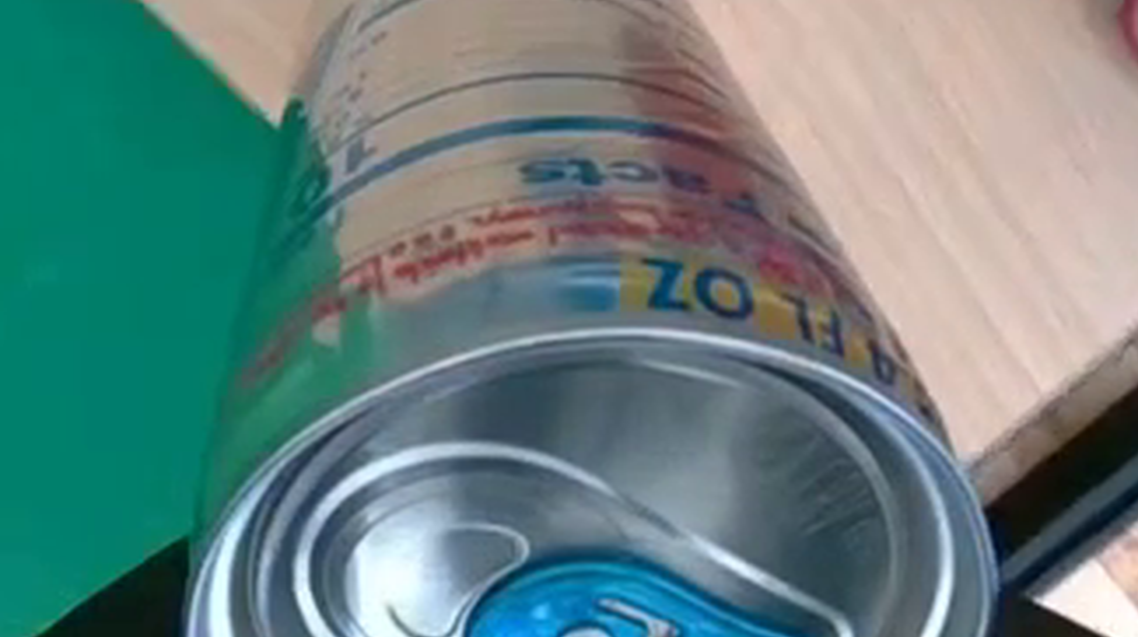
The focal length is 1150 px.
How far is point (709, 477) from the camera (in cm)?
7.0
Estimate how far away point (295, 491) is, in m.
0.069
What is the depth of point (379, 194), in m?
0.079
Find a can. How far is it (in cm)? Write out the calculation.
Location: (590, 593)
Endpoints: (194, 591), (814, 210)
Apparent size = sqrt((814 - 194)^2 + (591 - 210)^2) = 728 px
Physical size: about 4.9 cm
Depth = focal length * physical size / apparent size = 1150 * 4.9 / 728 = 7.7 cm
